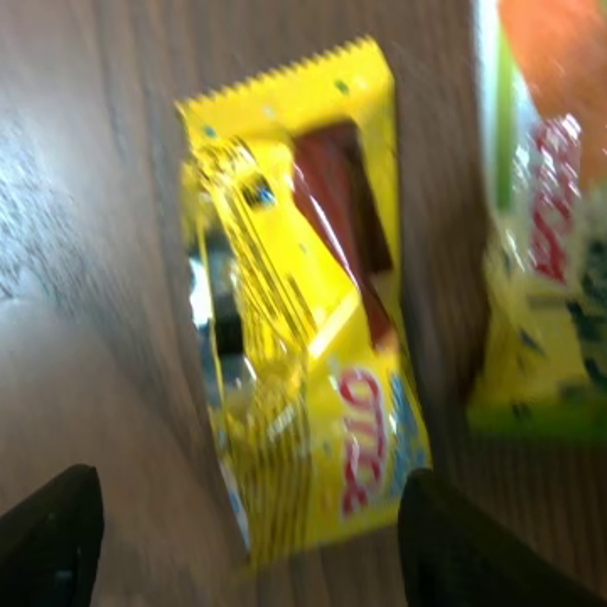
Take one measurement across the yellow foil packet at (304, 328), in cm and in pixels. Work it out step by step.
Real size: about 10.9 cm
Opposite edges: (278, 72), (327, 543)
Size in the image = sqrt((327 - 278)^2 + (543 - 72)^2) = 474 px
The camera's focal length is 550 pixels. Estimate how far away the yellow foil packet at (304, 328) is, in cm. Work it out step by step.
Distance from the camera = focal length * real size / size in the image = 550 * 10.9 / 474 = 12.6 cm
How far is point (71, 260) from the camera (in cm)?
13.4
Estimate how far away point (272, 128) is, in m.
0.119
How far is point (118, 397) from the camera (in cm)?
14.0
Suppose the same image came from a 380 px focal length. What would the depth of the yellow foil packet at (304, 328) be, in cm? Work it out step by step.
Distance from the camera = focal length * real size / size in the image = 380 * 10.9 / 474 = 8.7 cm
